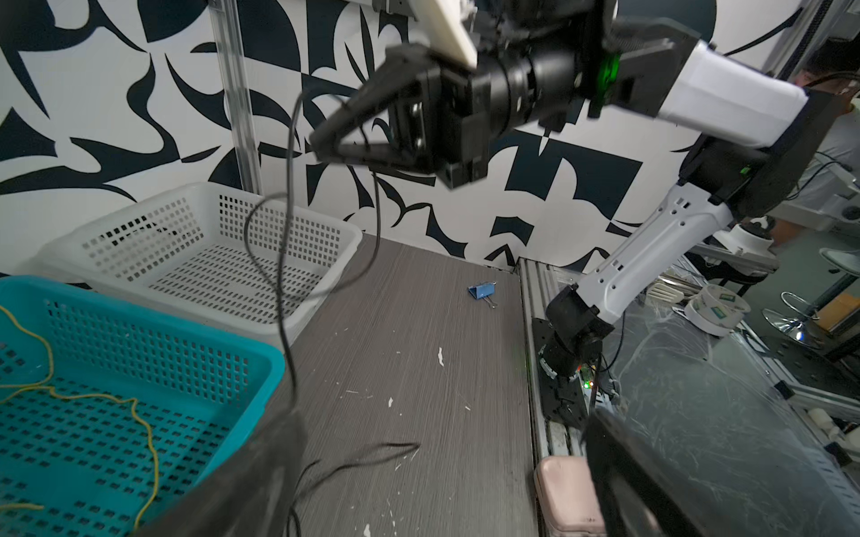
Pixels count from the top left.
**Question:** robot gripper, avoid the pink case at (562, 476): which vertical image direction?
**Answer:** up

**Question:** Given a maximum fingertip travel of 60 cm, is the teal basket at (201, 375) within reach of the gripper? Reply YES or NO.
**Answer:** YES

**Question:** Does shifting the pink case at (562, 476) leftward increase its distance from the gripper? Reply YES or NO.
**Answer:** NO

